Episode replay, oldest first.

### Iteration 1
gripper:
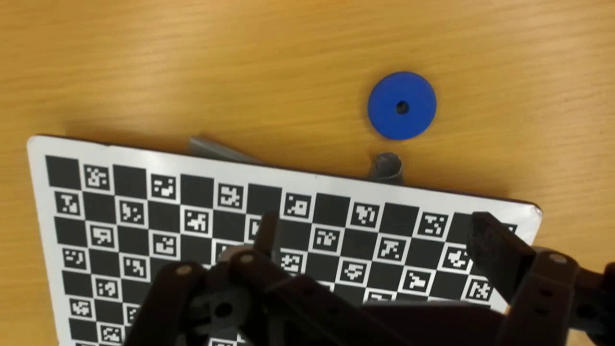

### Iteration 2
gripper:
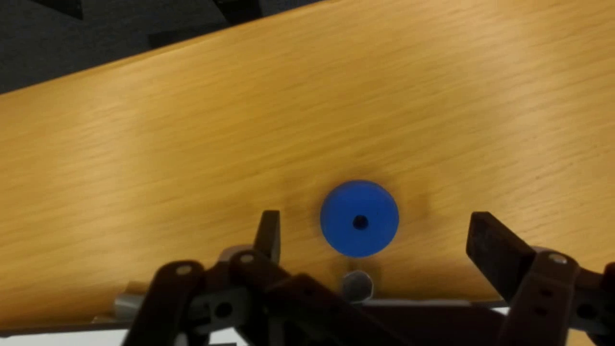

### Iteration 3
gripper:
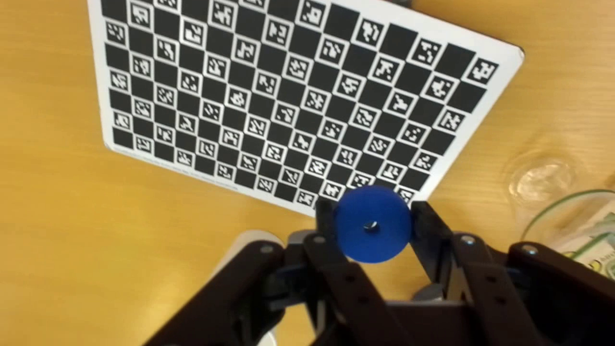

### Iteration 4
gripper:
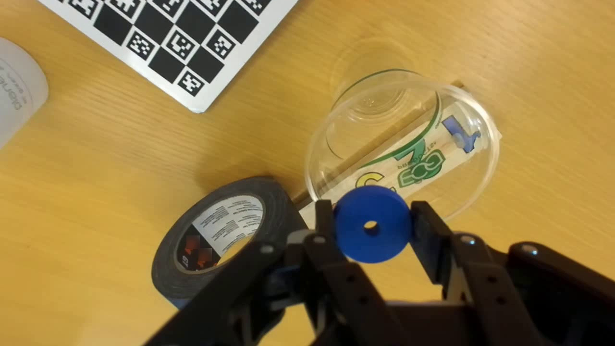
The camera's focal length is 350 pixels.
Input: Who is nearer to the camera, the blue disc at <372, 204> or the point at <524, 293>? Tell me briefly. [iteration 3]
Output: Should be the point at <524, 293>.
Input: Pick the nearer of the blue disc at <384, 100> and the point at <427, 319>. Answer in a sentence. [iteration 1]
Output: The nearer one is the point at <427, 319>.
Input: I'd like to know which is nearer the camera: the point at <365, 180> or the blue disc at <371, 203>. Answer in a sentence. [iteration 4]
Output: The blue disc at <371, 203> is closer to the camera.
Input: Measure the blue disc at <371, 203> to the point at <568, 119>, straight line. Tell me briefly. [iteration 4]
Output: Just about 219 mm.
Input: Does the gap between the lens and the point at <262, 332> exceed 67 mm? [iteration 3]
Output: yep
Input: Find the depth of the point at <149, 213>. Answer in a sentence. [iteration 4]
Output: Its depth is about 355 mm.
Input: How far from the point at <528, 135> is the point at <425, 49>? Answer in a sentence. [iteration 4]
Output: That's roughly 117 mm.
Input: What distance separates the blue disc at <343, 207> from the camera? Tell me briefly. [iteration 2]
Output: Approximately 170 mm.
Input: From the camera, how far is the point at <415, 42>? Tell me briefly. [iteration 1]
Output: About 198 mm.
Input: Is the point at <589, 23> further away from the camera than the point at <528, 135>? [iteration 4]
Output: nope
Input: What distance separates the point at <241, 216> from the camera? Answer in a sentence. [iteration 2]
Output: I'd say 177 mm.
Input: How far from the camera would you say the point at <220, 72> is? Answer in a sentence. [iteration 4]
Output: The depth is 257 mm.
